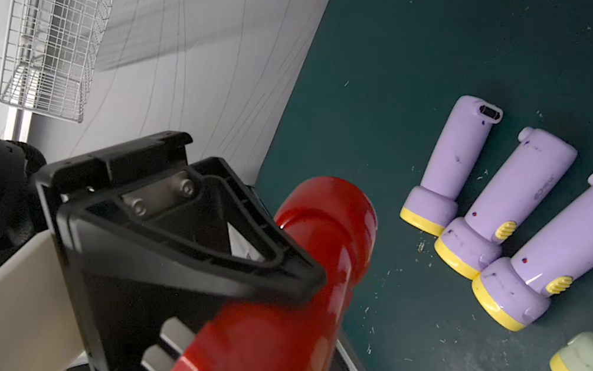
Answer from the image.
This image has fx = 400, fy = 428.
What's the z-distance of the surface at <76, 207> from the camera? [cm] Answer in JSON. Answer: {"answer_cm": 12.4}
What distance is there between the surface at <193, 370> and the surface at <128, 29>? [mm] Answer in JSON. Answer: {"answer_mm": 570}
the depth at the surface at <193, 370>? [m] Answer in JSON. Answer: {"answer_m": 0.090}
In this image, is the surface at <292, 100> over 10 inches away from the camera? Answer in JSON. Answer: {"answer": true}
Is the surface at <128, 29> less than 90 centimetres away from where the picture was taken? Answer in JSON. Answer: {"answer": true}
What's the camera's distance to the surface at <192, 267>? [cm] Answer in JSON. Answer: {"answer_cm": 11.3}
